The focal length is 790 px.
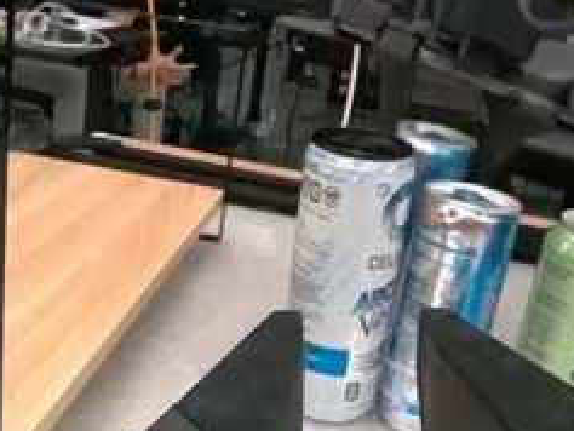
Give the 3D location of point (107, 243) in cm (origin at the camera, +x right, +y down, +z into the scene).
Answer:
(-11.7, 1.8, 51.3)

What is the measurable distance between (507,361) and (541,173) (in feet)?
3.21

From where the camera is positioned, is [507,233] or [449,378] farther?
[507,233]

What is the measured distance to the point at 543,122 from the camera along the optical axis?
476 mm

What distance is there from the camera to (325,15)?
4.286 ft

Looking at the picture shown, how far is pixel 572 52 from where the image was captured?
1.40m

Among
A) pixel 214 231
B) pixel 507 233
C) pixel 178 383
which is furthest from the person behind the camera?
pixel 214 231

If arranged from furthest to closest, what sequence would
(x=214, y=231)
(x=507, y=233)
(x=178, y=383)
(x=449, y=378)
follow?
(x=214, y=231)
(x=178, y=383)
(x=507, y=233)
(x=449, y=378)

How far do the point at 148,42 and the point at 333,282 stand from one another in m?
2.27

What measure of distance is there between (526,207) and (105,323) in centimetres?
74.2

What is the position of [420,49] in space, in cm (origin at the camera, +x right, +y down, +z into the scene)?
(8.2, -10.2, 48.0)

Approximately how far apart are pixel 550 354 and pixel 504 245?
0.09 m

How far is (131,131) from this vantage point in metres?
2.77

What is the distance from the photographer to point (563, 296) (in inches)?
17.64

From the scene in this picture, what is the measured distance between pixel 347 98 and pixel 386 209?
0.82 meters

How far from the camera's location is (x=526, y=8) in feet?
1.41

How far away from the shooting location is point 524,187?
3.386ft

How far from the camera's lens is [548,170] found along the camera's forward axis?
3.294 ft

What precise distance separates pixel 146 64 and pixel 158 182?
1.98 metres

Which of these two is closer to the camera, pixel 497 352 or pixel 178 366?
pixel 497 352

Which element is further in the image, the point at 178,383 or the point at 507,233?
the point at 178,383

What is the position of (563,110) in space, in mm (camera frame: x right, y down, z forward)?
(172, -66, 486)

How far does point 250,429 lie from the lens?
0.229 feet
